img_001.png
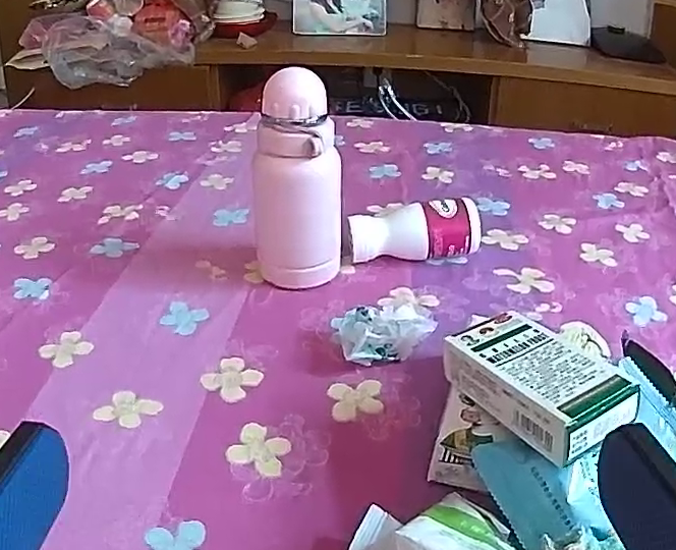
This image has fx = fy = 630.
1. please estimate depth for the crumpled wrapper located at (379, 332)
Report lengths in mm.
406
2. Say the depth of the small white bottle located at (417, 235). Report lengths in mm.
512
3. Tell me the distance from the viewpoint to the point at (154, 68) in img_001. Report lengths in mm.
1453
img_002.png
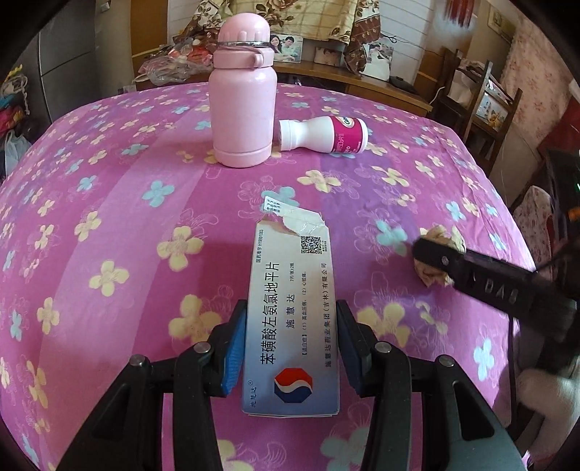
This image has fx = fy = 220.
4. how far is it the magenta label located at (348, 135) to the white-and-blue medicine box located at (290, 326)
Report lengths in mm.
226
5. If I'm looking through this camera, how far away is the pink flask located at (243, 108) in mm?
173
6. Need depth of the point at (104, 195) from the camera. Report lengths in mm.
189
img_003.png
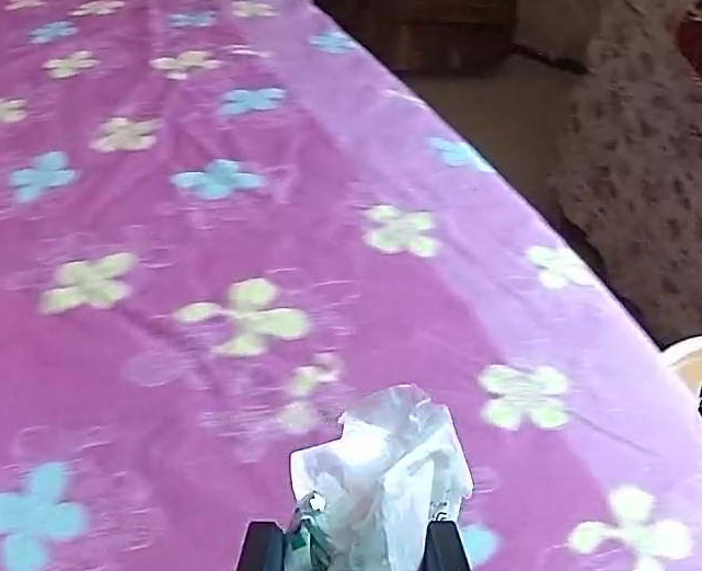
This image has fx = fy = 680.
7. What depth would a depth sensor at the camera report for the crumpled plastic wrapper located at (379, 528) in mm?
100
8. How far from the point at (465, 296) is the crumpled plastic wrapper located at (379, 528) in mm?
207
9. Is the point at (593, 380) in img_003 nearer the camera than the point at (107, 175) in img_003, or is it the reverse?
point at (593, 380) in img_003
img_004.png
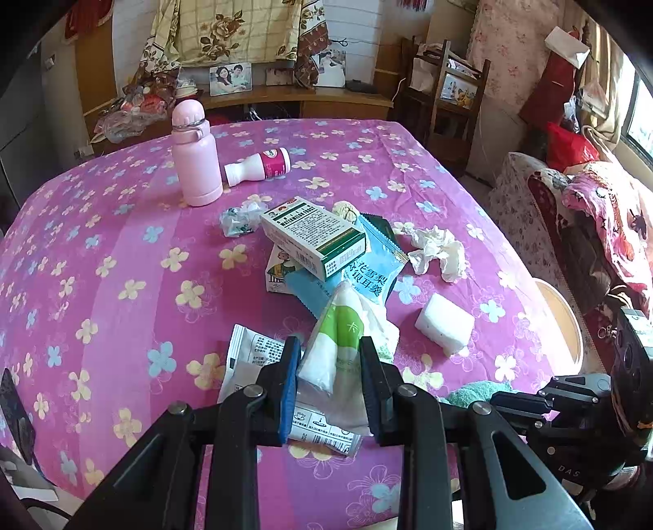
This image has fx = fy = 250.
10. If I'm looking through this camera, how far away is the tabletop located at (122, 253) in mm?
280
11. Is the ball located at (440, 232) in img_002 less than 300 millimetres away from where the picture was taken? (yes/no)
yes
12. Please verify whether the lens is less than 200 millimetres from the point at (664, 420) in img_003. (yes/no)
no
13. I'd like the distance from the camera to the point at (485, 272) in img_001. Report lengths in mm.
523
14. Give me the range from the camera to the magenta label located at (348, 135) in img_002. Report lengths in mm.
233
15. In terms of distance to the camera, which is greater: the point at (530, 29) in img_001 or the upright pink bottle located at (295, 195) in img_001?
point at (530, 29) in img_001
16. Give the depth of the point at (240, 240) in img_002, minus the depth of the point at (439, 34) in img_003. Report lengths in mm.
-1257
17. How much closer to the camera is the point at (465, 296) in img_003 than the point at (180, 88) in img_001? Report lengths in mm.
1181
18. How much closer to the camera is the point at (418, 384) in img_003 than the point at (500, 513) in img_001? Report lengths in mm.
56
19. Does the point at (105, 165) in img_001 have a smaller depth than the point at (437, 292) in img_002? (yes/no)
no
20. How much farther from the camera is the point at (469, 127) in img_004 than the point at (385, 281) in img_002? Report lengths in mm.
1022
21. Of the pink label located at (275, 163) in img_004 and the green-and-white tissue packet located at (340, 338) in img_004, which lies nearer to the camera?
green-and-white tissue packet
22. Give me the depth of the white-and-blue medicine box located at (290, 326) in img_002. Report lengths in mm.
104
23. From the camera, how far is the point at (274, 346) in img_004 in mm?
210
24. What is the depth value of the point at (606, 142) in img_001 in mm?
818
